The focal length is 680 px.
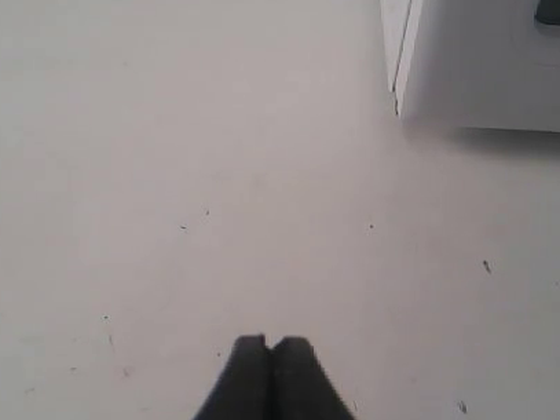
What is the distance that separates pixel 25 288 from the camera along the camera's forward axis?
0.947 ft

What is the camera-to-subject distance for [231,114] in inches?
15.37

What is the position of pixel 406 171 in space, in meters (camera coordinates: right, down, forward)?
(0.067, -0.020, 0.361)

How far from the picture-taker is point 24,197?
33.1 cm

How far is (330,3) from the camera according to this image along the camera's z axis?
1.634 ft

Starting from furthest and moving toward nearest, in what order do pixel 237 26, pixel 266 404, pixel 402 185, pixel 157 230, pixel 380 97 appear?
pixel 237 26 → pixel 380 97 → pixel 402 185 → pixel 157 230 → pixel 266 404

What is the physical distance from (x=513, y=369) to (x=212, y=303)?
0.406 feet

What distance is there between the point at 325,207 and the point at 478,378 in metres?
0.11

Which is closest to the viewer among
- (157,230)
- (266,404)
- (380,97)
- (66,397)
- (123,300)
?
(266,404)

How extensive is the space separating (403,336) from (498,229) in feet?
0.28

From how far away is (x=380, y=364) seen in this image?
0.27 m

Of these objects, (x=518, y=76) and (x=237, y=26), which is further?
(x=237, y=26)

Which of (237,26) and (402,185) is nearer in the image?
(402,185)

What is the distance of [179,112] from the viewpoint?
390mm

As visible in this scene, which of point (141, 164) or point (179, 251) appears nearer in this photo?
point (179, 251)

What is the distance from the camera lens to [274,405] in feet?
0.30

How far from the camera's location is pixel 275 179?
1.150ft

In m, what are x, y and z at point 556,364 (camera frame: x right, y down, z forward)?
(0.110, 0.061, 0.275)

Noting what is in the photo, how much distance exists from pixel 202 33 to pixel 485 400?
0.30 metres

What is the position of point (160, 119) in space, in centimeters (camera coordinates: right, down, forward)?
(-6.8, -5.2, 38.5)

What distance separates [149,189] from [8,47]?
17.2 cm

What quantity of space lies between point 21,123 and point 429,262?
234 mm

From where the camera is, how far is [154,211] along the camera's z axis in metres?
0.33
